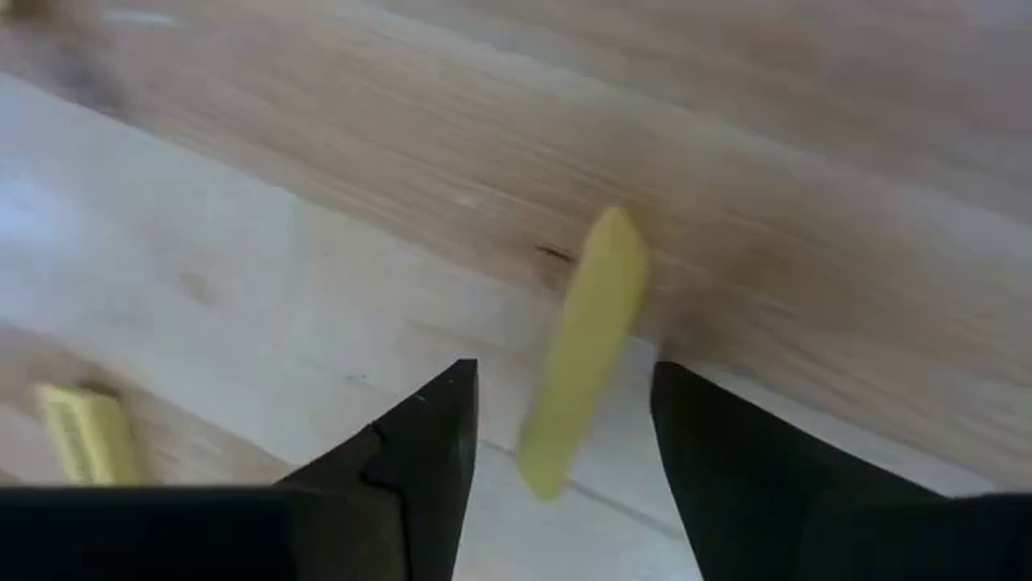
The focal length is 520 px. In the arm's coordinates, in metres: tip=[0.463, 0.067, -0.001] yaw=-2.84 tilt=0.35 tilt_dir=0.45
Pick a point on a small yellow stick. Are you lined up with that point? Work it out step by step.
Small yellow stick: pixel (584, 349)
Where the gripper would land: (575, 365)
Error right in the image ≈ 0.002 m
Error up in the image ≈ 0.004 m
Image right, in the arm's axes = (cos(yaw), sin(yaw)) = (cos(-2.84), sin(-2.84)) = (-0.955, -0.297)
Image up, in the arm's axes = (-sin(yaw), cos(yaw)) = (0.297, -0.955)
Move = error right × image right + error up × image up = 0.002 × (-0.955, -0.297) + 0.004 × (0.297, -0.955) = (-0.001, -0.004) m
Goal = tip + move = (0.463, 0.067) + (-0.001, -0.004) = (0.462, 0.063) m
Length of the move = √((-0.001)² + (-0.004)²) = 0.004 m
Lined up (within 0.02 m)? 0.004 < 0.02, so yes
